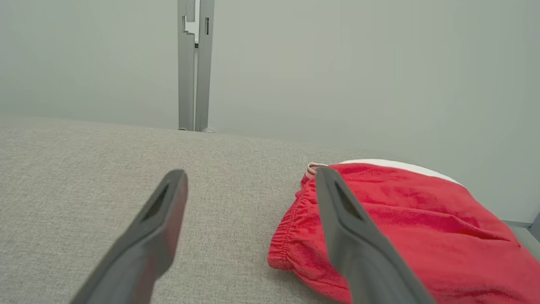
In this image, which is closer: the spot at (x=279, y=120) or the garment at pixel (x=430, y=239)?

garment at pixel (x=430, y=239)

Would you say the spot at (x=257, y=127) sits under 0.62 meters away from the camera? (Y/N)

N.

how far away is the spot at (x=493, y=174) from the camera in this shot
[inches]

34.9

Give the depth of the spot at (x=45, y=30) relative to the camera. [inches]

26.5

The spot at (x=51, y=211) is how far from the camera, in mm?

285

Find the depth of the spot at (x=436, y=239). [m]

0.249

